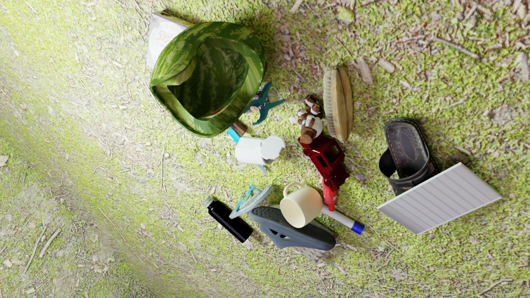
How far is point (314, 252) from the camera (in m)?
1.20
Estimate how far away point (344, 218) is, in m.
1.08
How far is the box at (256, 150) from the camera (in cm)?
104.5
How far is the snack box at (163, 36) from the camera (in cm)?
98.3
